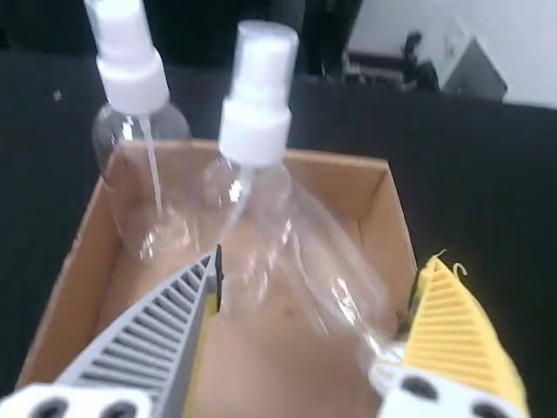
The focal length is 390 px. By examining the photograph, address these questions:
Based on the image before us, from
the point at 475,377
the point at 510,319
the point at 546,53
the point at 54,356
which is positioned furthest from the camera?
the point at 546,53

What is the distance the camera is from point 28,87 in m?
0.350

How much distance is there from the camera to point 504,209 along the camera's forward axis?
32.1cm

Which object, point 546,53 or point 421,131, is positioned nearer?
point 421,131

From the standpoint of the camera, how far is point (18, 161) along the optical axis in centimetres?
29.1

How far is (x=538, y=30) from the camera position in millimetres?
887

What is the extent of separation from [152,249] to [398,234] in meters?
0.144

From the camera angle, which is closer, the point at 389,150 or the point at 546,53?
the point at 389,150

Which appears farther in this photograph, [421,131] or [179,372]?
[421,131]

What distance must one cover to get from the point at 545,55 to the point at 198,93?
2.812 feet

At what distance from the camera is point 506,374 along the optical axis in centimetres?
8.2

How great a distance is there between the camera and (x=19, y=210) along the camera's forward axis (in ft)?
0.861

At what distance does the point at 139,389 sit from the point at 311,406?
14.6 cm

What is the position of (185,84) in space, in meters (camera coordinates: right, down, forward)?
(-0.081, -0.115, 0.387)

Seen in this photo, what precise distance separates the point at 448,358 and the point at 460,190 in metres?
0.275

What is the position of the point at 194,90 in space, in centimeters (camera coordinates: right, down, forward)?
(-7.2, -10.9, 38.4)

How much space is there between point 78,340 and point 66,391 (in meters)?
0.136

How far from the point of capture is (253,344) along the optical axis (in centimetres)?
22.0

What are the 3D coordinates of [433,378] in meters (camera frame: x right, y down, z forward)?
(0.032, 0.034, 0.077)

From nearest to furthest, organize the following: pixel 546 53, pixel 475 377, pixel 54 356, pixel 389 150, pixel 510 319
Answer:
1. pixel 475 377
2. pixel 54 356
3. pixel 510 319
4. pixel 389 150
5. pixel 546 53

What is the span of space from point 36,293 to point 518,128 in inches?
17.14

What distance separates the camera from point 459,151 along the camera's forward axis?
36.5cm

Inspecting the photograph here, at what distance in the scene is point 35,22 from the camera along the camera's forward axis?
525 mm
